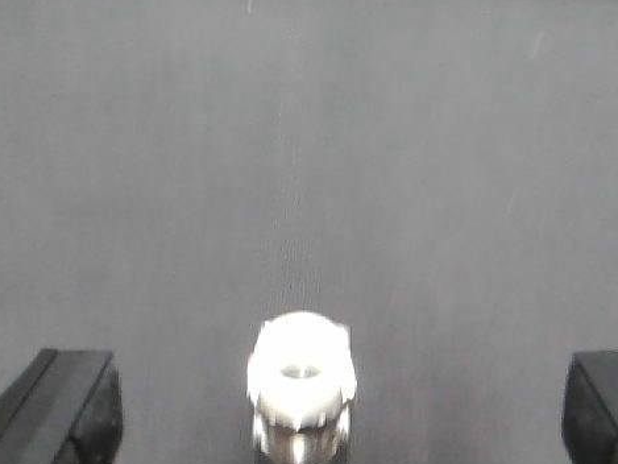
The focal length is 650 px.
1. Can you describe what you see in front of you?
I see a plain surface with faint lighter marks on it, and a single shiny object near the bottom of the view. Dark gripper fingers show at the lower left and lower right edges, on either side of the object.
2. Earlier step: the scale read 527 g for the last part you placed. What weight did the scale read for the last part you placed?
527 g
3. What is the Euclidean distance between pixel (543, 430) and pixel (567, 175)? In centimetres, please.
Approximately 22.3 centimetres
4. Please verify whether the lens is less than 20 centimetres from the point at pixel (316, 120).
No
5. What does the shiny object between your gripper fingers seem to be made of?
It seems to be made of metal.
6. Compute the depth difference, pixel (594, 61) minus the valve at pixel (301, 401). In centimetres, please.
Approximately 33.3 centimetres
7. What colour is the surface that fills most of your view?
The surface is grey.
